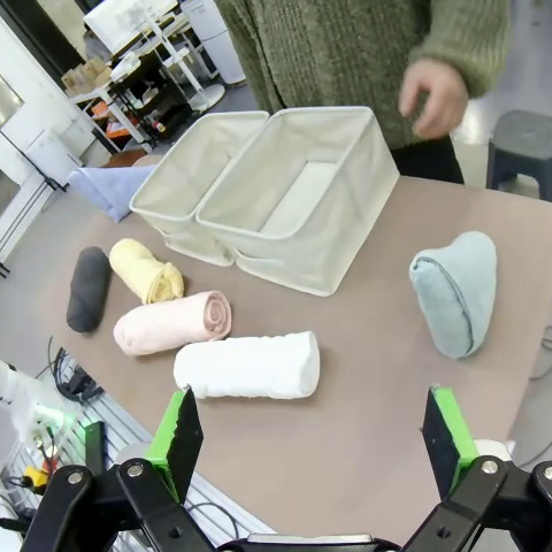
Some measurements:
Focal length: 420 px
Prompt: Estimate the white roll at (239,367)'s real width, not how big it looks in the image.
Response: About 8.3 centimeters

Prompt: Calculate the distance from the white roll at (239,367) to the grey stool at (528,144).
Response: About 126.7 centimeters

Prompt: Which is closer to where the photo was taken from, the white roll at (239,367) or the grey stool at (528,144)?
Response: The white roll

